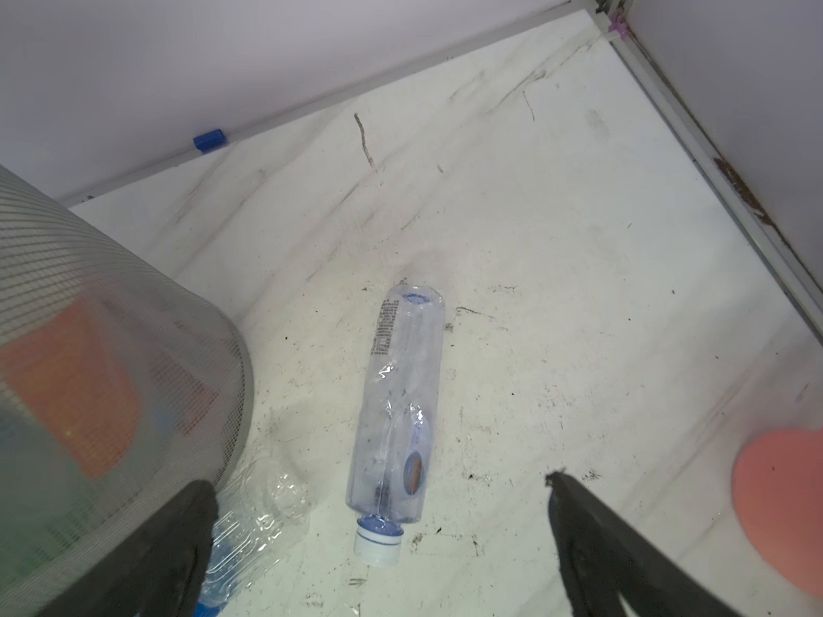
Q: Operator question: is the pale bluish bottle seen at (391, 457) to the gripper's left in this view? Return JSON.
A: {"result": false}
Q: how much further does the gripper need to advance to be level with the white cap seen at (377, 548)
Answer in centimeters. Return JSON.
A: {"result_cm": 7.5}
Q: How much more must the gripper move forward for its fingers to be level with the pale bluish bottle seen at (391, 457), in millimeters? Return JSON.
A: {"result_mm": 109}
